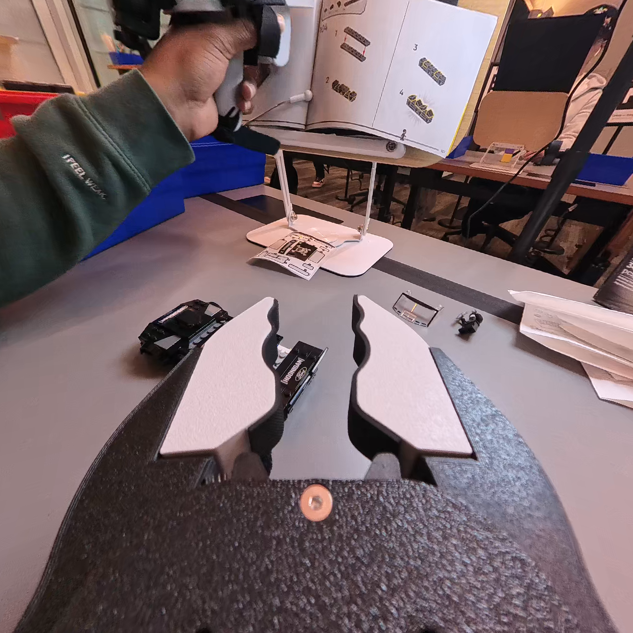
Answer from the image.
depth at the spot at pixel (19,174) (cm)	21.0
the spot at pixel (336,337) depth (cm)	28.1
the spot at pixel (225,73) camera range (cm)	26.0
nearer the camera, the spot at pixel (457,97) or the spot at pixel (48,197)	spot at pixel (48,197)
camera-to-spot at pixel (616,252) distance (cm)	169.0
the spot at pixel (48,197) to the spot at pixel (225,73) dist (cm)	19.6
real distance the spot at pixel (19,174) to the spot at pixel (336,337) (cm)	29.7
